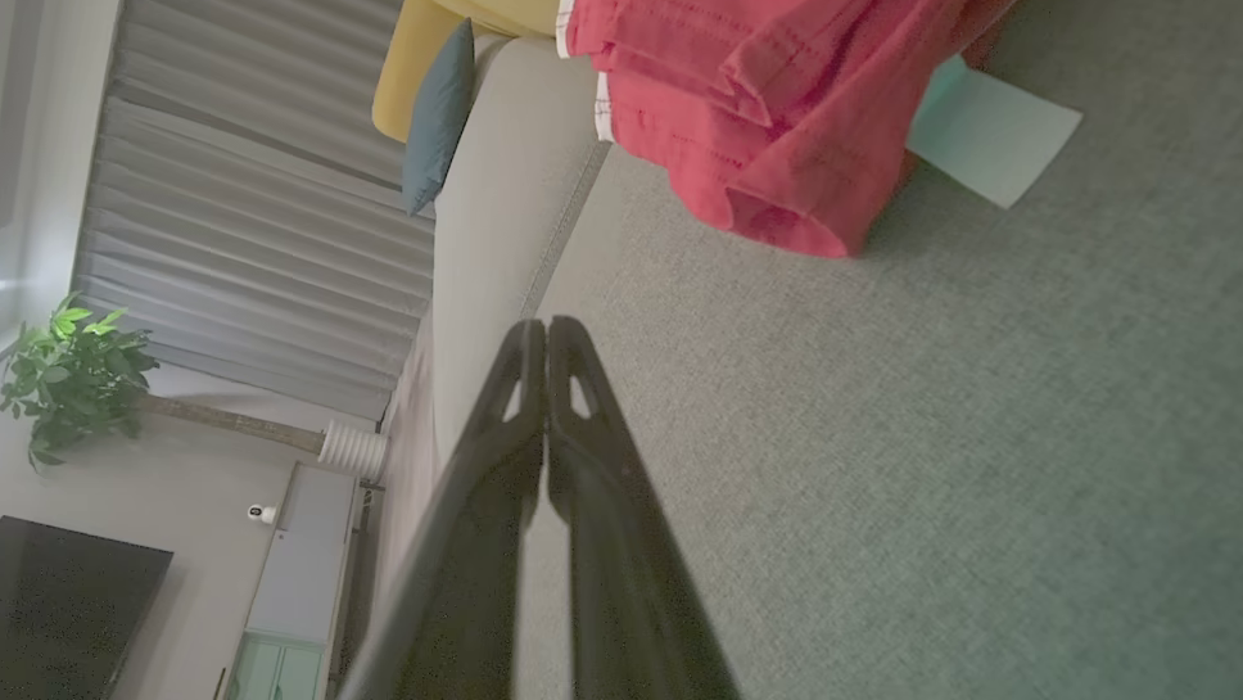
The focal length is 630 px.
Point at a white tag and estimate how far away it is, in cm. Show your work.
Position in the image: (990, 135)
Edge pixels: (966, 187), (1012, 85)
Apparent size = sqrt((1012 - 966)^2 + (187 - 85)^2) = 112 px
Real size ≈ 2.7 cm
Distance = focal length * real size / apparent size = 630 * 2.7 / 112 = 15.2 cm
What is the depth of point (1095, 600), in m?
0.113
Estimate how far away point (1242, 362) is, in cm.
10.3
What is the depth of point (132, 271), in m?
3.862
